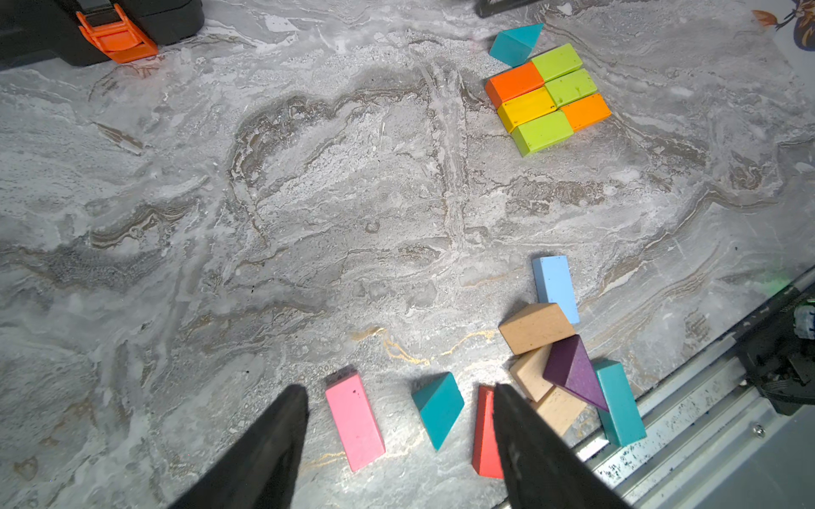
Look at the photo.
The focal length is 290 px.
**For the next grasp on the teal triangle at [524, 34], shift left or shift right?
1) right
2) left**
1)

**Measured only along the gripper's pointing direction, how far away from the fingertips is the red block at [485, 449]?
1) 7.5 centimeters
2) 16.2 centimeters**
1)

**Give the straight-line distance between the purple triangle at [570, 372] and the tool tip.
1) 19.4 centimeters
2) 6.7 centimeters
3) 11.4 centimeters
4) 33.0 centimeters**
1)

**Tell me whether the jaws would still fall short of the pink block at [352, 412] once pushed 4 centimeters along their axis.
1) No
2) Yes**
2)

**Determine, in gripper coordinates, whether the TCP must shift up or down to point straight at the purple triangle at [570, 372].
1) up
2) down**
2)

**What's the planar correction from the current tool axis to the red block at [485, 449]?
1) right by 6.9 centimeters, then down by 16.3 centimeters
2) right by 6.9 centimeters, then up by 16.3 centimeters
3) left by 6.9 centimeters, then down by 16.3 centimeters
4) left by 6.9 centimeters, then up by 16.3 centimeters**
1)

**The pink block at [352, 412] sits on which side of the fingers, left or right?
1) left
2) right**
1)

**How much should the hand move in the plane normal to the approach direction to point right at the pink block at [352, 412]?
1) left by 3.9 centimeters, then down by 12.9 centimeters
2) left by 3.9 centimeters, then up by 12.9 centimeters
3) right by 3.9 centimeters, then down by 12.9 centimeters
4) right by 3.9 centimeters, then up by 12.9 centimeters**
1)

